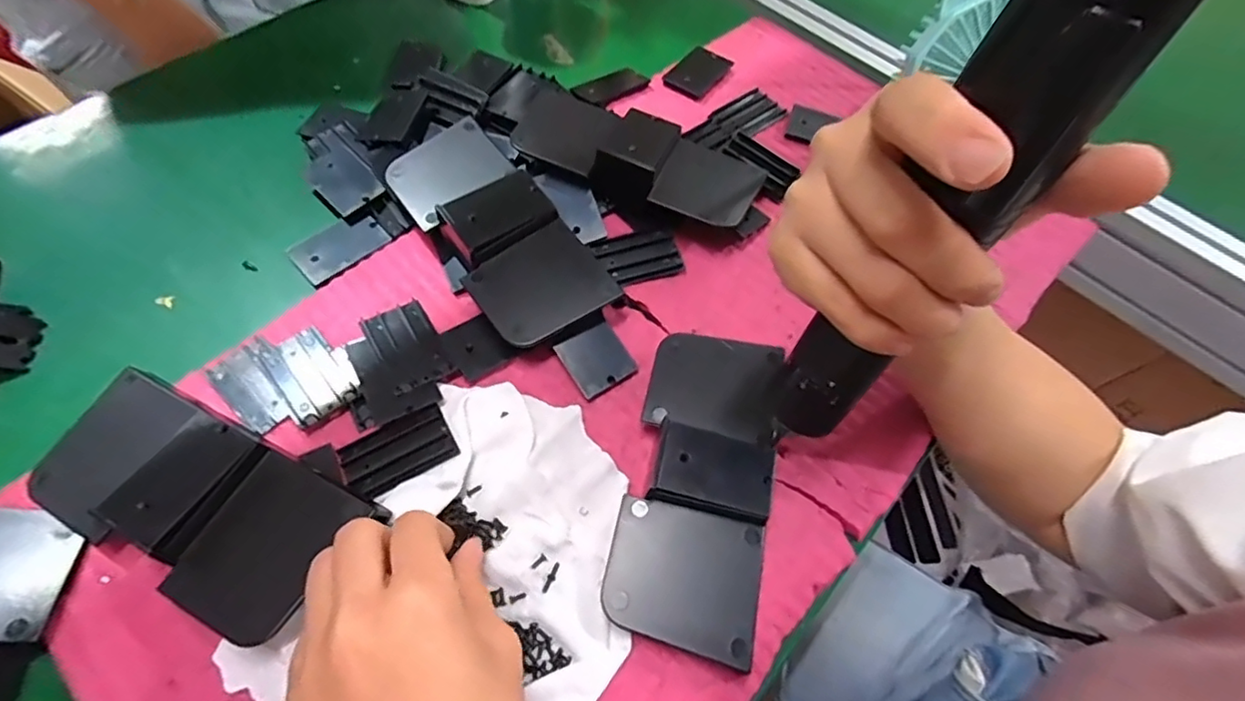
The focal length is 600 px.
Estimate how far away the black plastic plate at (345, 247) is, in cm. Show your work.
Opposite edges: (299, 270), (377, 222)
Physical span ≈ 5.9 cm
Apparent span = √((377 − 299)² + (270 − 222)²) = 92 px
Depth = focal length × physical span / apparent span = 600 × 5.9 / 92 = 38.5 cm
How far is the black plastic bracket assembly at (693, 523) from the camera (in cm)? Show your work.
Opposite edges: (710, 338), (673, 647)
Physical span ≈ 15.8 cm
Apparent span = √((710 − 673)² + (647 − 338)²) = 311 px
Depth = focal length × physical span / apparent span = 600 × 15.8 / 311 = 30.5 cm
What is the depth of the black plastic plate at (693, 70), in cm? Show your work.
Opposite edges: (663, 82), (733, 64)
Physical span ≈ 5.9 cm
Apparent span = √((733 − 663)² + (82 − 64)²) = 72 px
Depth = focal length × physical span / apparent span = 600 × 5.9 / 72 = 49.2 cm
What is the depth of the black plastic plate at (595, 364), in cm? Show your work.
Opposite edges: (578, 331), (614, 386)
Physical span ≈ 3.8 cm
Apparent span = √((614 − 578)² + (386 − 331)²) = 66 px
Depth = focal length × physical span / apparent span = 600 × 3.8 / 66 = 34.5 cm
